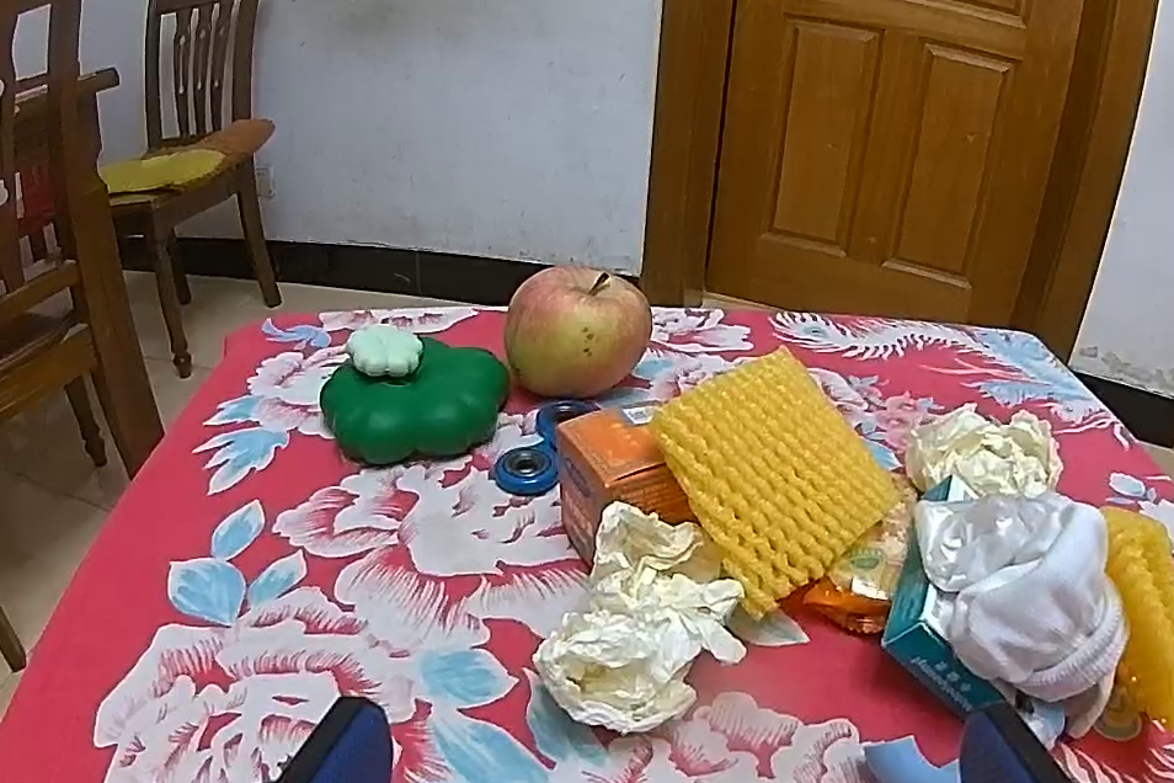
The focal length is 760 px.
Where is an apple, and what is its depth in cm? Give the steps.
Position in the image: (576, 324)
Endpoints: (505, 331), (650, 331)
Span in the image = 650 - 505 = 145 px
Real span ≈ 7.1 cm
Distance = focal length · real span / span in the image = 760 · 7.1 / 145 = 37.2 cm
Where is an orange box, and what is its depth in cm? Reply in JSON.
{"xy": [610, 457], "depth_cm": 26.0}
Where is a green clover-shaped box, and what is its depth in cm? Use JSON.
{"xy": [446, 408], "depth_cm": 33.4}
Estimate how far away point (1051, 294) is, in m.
1.444
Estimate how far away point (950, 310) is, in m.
1.745
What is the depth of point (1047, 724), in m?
0.216
